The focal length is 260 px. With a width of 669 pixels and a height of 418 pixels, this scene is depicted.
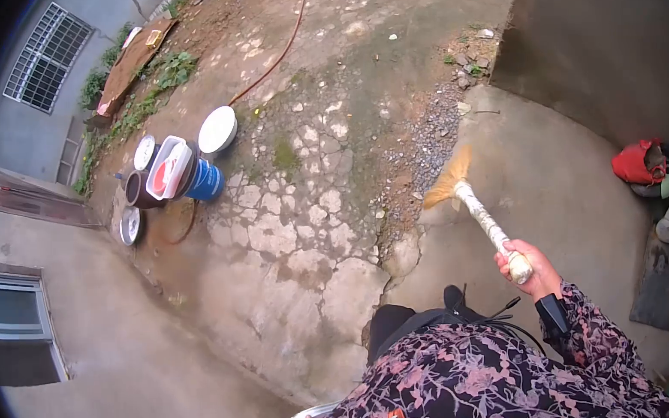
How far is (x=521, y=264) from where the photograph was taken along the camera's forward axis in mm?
345

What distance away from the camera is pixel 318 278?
1.460 m

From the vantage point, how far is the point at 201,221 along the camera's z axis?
1.848m

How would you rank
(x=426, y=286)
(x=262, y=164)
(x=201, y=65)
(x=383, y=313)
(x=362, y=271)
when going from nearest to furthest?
(x=383, y=313) < (x=426, y=286) < (x=362, y=271) < (x=262, y=164) < (x=201, y=65)

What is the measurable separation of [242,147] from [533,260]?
1890 millimetres

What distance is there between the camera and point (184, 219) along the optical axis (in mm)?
1895

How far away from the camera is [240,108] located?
1.895 m

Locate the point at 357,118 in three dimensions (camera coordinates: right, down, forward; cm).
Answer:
(13.1, -55.7, 155.9)

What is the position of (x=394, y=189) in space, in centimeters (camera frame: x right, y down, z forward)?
(33.1, -11.1, 144.2)

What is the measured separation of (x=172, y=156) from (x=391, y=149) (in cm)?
136.5

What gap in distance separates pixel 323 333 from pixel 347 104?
1411 millimetres

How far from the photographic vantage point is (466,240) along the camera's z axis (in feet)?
4.034

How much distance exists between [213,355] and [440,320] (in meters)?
1.612

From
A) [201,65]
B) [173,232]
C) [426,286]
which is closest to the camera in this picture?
[426,286]

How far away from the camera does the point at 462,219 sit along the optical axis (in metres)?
1.253

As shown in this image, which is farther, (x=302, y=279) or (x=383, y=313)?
(x=302, y=279)

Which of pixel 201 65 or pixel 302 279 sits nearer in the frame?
pixel 302 279

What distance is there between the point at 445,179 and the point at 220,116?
1657 millimetres

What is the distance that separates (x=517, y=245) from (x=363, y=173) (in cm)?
116.8

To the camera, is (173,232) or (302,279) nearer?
(302,279)

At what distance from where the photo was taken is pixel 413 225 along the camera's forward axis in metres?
1.368

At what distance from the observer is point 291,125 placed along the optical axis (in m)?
1.722

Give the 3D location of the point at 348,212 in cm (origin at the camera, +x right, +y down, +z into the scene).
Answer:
(7.8, 2.2, 148.4)
